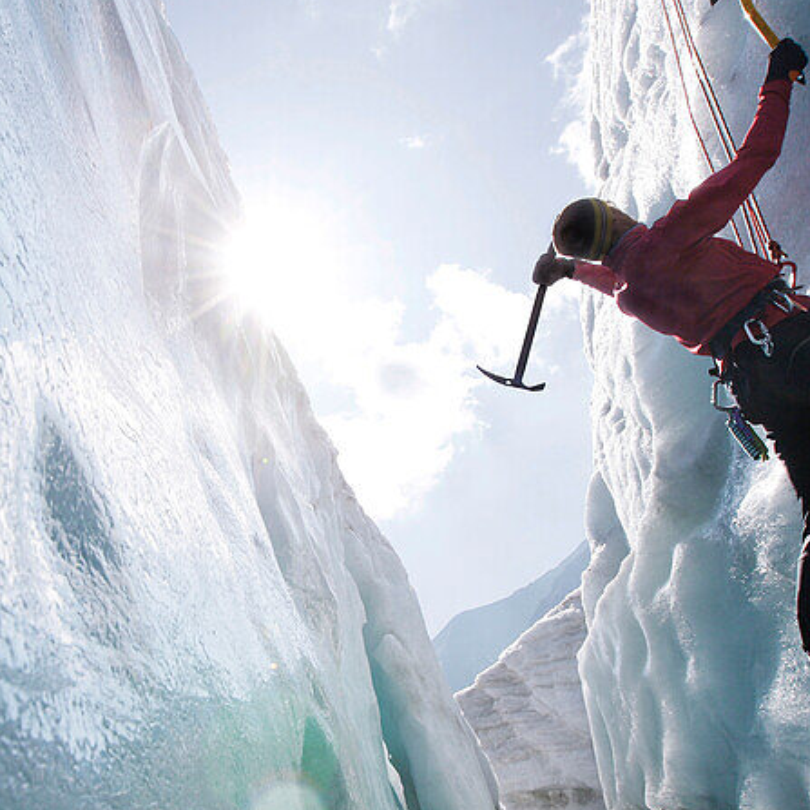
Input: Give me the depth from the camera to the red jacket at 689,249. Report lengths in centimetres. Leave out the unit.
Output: 216.8
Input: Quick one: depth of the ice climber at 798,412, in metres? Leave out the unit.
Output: 2.042
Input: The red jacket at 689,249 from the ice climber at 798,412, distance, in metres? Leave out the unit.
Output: 0.483
